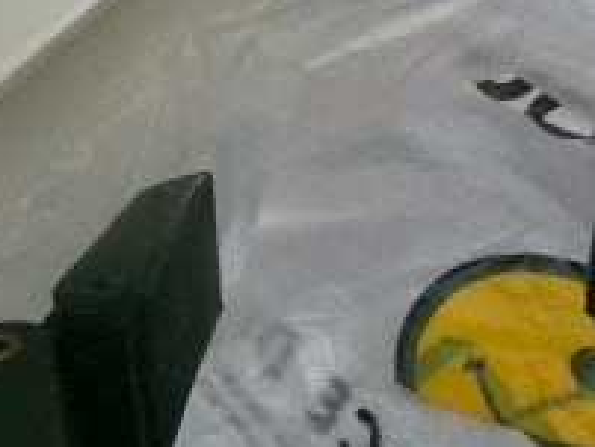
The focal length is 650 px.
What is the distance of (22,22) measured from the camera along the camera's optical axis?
25.9 cm

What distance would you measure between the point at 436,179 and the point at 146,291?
0.139m

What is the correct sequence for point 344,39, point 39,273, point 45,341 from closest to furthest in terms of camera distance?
point 45,341
point 344,39
point 39,273

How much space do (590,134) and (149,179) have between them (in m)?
0.127

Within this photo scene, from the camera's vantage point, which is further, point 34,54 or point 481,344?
point 481,344

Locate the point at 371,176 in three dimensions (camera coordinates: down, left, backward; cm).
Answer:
(-1.5, -2.4, -19.9)

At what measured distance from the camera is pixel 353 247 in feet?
0.617

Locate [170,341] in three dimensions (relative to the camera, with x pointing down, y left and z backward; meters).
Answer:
(0.015, 0.015, -0.083)

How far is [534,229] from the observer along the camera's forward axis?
7.46 inches

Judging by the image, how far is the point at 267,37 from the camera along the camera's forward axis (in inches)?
5.31

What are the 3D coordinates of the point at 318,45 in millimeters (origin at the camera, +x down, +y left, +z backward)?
(-36, -5, -130)

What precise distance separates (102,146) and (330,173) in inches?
2.56

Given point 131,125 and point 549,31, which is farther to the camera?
point 131,125

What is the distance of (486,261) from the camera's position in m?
0.189

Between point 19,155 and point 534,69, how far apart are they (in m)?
0.127

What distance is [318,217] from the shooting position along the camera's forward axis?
0.184 meters

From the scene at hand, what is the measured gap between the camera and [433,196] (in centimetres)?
19.7

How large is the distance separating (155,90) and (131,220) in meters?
0.088

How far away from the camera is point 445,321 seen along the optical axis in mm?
185

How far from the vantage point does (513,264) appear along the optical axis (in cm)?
18.7

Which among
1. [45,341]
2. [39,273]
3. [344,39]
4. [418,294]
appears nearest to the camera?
[45,341]

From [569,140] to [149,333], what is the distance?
6.04 inches
